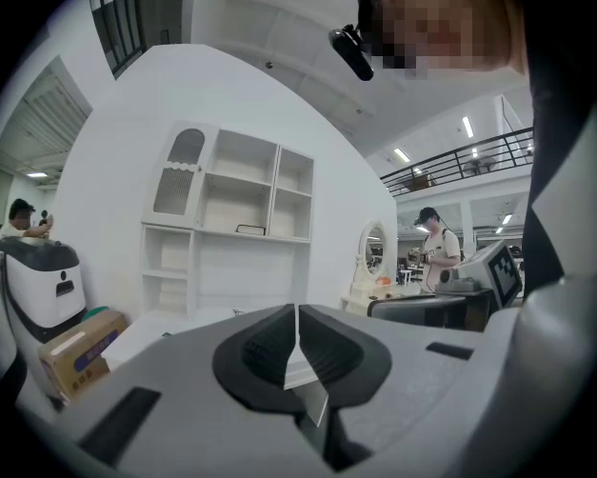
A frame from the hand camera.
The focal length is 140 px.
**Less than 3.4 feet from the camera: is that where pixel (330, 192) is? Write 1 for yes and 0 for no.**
0

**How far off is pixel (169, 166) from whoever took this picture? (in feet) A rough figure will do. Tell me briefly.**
The z-distance from the camera to pixel (169, 166) is 2 feet.

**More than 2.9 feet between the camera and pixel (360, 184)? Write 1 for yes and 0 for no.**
1

